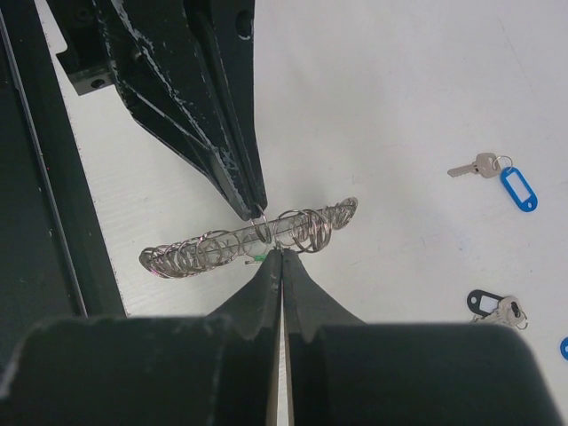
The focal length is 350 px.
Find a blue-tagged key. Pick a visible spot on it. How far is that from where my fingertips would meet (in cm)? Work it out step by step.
Where the fingertips would meet: at (281, 258), depth ≈ 14.9 cm
Blue-tagged key: at (513, 181), depth ≈ 33.3 cm
Forward = object depth − fingertip depth = 33.3 − 14.9 = 18.4 cm
Right of the fingertips ≈ 22.3 cm
Down from the fingertips ≈ -5.3 cm
Distance = √(forward² + right² + down²) = √(18.4² + 22.3² + (-5.3)²) = 29.4 cm
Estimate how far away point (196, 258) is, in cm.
19.3
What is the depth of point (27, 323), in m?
0.277
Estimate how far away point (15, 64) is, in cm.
31.5
